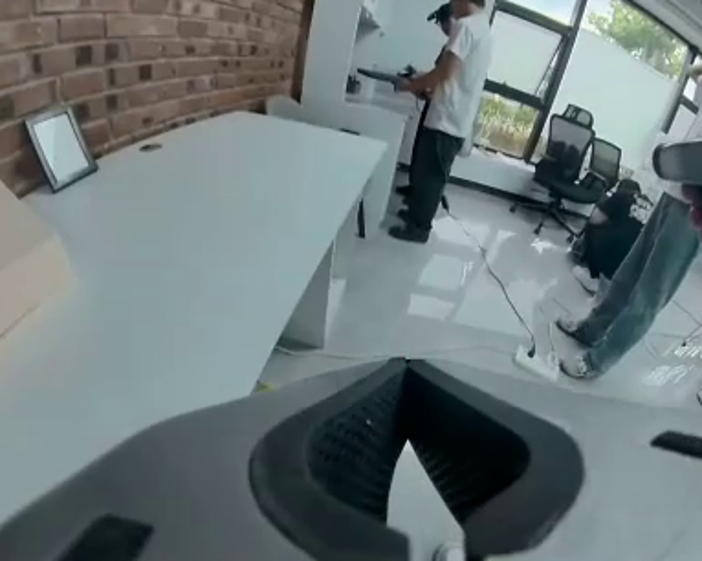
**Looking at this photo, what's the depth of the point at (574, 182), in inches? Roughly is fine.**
80

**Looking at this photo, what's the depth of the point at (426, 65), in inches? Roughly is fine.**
77

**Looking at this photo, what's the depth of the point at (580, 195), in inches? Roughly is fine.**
73

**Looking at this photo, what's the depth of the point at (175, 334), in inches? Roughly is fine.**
11

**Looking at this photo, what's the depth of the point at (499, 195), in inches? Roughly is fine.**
102

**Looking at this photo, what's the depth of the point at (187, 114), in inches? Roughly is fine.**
29

